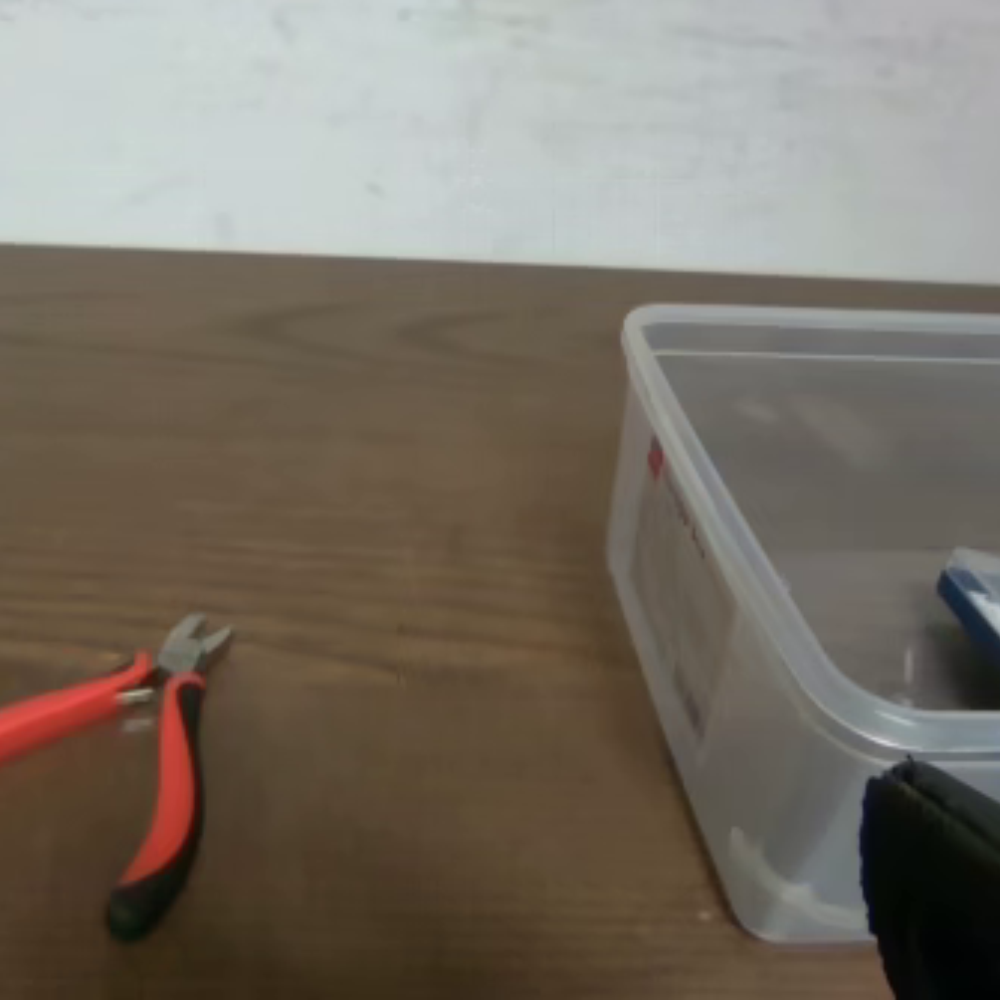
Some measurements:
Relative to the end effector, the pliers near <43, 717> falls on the left.
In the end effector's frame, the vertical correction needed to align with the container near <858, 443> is 8.1 cm down.
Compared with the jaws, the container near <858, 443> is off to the right.
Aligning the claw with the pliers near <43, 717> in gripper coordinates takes 10.6 cm left and 12.1 cm down.
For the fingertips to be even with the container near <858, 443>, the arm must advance 26.0 cm.
